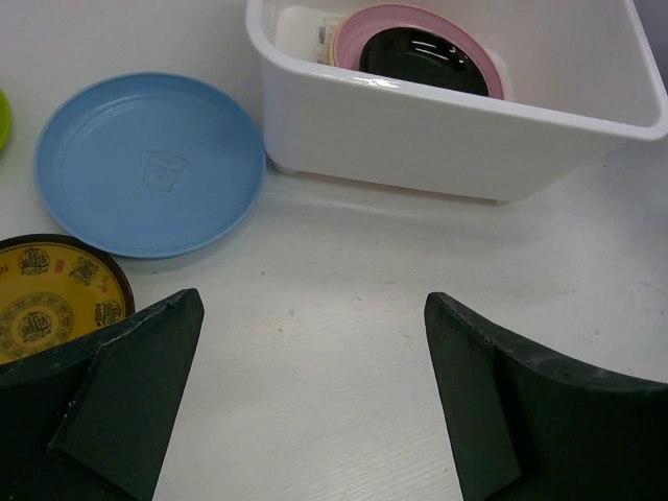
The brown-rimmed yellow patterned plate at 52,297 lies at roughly 33.4 cm from the camera.
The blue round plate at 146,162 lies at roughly 39.4 cm from the camera.
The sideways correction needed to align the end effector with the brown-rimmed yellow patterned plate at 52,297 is 22.1 cm left.
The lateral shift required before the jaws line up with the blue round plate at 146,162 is 17.0 cm left.
